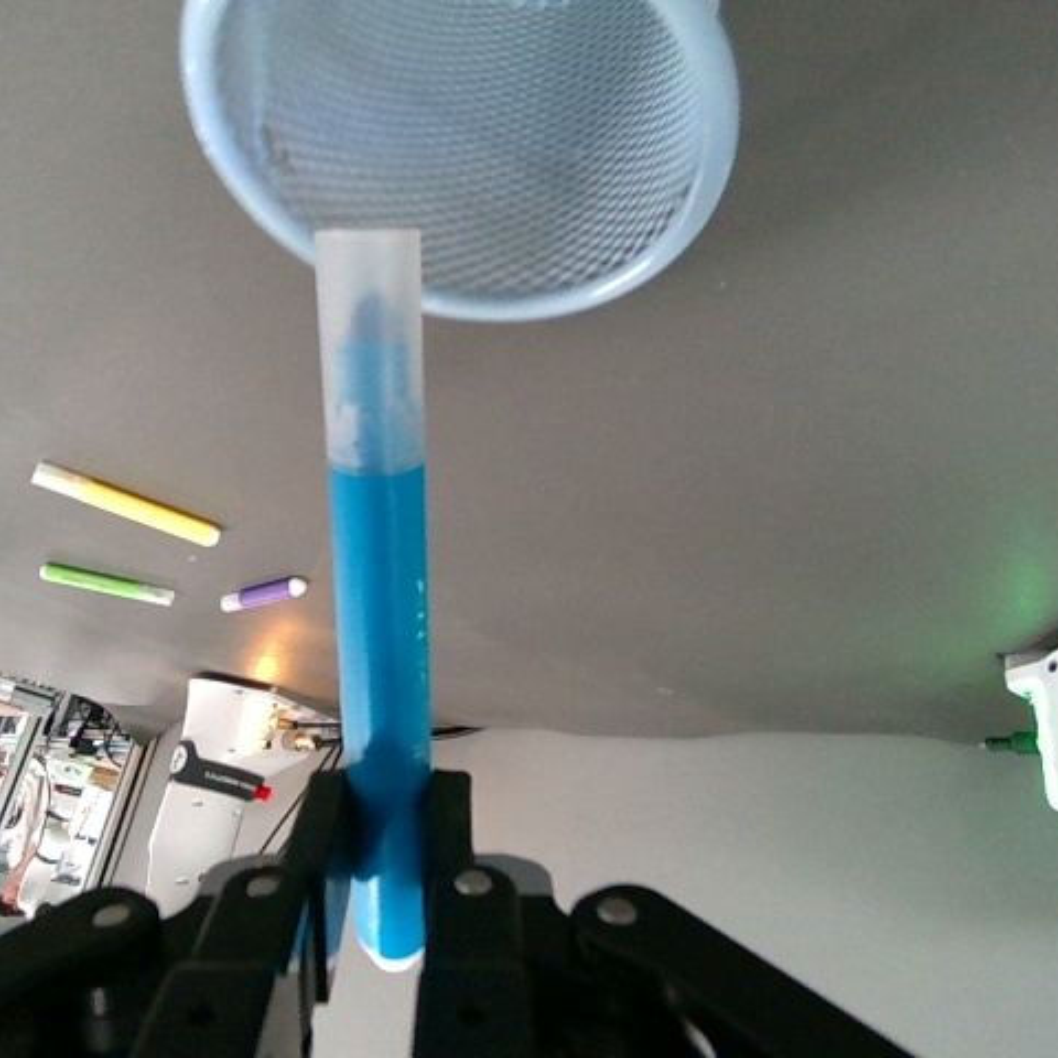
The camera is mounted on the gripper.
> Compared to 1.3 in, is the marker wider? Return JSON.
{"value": false}
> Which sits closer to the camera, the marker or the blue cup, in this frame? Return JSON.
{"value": "marker"}
